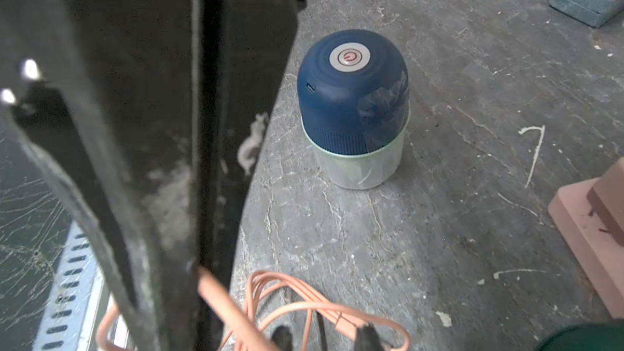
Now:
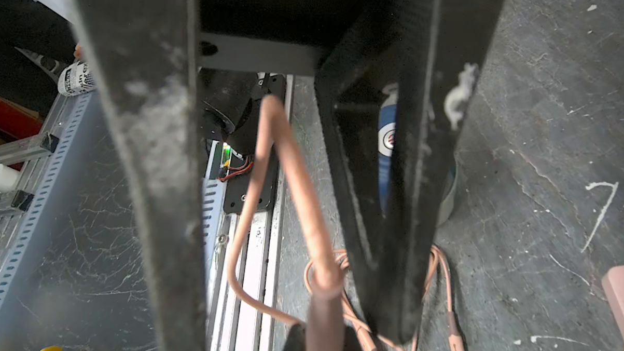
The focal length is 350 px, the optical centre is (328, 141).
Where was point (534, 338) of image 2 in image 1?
[496, 274]
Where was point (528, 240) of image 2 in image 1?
[476, 183]
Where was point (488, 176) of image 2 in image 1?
[430, 129]
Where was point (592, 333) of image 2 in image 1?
[548, 260]
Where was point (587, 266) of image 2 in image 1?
[532, 199]
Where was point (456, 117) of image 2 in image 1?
moved
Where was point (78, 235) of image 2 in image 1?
out of view
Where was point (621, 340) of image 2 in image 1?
[575, 261]
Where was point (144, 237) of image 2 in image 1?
moved
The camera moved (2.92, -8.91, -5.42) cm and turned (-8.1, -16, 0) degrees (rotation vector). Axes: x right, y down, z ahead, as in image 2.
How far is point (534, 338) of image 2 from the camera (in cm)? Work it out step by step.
In image 1: (496, 274)
Lens distortion: small, but non-square pixels can throw off triangulation
Estimated depth ≈ 28.1 cm
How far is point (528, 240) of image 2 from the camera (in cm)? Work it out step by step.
In image 1: (476, 183)
Lens distortion: small, but non-square pixels can throw off triangulation
Estimated depth ≈ 31.2 cm
